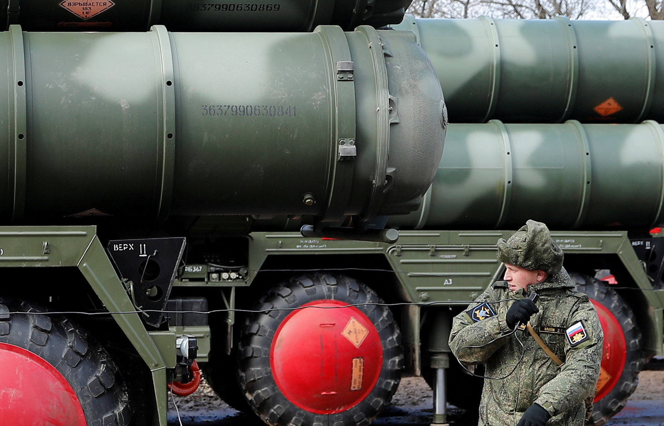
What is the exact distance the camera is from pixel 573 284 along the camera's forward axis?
19.0ft

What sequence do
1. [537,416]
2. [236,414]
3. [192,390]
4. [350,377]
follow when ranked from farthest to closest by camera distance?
[236,414]
[350,377]
[192,390]
[537,416]

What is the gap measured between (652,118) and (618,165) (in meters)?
0.78

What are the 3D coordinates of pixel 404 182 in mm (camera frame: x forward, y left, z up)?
(6433, -362, 151)

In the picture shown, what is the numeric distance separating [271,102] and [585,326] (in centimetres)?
185

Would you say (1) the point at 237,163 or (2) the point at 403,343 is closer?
(1) the point at 237,163

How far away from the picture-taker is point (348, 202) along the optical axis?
6428 millimetres

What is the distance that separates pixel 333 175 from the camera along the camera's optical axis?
20.7 feet

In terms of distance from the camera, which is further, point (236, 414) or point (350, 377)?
point (236, 414)

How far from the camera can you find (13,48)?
6138mm

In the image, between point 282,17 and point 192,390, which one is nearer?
point 282,17

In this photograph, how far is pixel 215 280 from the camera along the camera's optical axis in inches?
448

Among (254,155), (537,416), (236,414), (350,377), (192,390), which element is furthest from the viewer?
(236,414)

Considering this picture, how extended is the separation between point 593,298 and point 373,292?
2.03 m

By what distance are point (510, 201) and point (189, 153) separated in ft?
20.5

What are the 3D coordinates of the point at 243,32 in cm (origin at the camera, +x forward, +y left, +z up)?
(659, 45, 91)

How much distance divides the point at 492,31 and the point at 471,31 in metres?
0.21

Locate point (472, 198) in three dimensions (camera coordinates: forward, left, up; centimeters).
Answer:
(1193, -130, 13)

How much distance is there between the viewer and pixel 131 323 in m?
6.27

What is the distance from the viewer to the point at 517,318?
17.6 ft

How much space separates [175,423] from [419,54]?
24.4 ft

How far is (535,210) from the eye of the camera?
12118 millimetres

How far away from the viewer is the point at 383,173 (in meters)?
6.33
